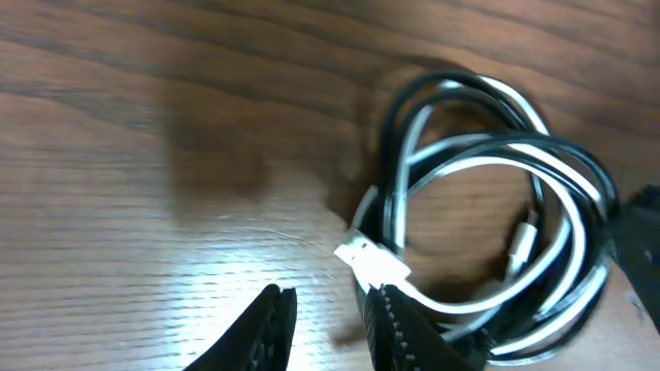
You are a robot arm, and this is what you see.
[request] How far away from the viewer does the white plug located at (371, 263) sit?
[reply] About 119 millimeters
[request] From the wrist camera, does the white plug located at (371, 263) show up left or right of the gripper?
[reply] Right
